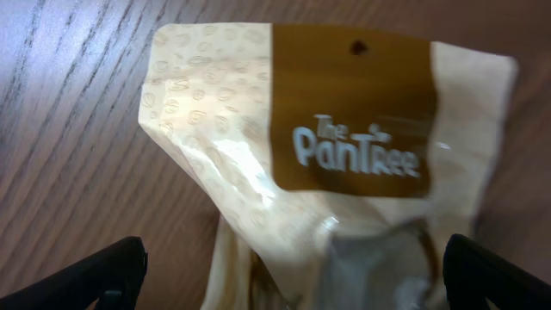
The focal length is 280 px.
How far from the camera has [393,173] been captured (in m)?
0.11

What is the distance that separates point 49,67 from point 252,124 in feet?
0.29

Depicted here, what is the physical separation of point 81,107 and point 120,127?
0.02 metres

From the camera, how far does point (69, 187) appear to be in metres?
0.12

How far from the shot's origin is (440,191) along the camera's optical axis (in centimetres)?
12.0

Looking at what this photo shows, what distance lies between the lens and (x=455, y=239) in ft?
0.27

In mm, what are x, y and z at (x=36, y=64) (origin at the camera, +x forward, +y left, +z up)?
(110, 96, 36)

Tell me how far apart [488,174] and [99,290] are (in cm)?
16.8

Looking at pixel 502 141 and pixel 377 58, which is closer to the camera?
pixel 377 58

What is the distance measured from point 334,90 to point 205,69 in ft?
0.15

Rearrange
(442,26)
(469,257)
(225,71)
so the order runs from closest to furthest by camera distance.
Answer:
1. (469,257)
2. (225,71)
3. (442,26)

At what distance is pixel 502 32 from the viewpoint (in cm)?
12.1

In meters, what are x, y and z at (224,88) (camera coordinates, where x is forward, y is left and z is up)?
(0.094, 0.018, 0.023)

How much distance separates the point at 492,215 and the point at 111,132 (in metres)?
0.19

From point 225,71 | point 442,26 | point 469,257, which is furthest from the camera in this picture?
point 442,26

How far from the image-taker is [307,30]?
10.6 centimetres

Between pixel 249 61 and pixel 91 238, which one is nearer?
pixel 249 61

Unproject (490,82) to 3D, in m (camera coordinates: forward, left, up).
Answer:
(0.125, -0.096, 0.033)

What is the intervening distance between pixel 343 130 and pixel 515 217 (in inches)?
4.71

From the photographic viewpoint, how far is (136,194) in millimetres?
126

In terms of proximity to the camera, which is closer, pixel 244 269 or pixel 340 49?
pixel 340 49

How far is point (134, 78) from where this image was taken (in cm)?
11.4

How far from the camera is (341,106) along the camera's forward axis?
3.97 inches
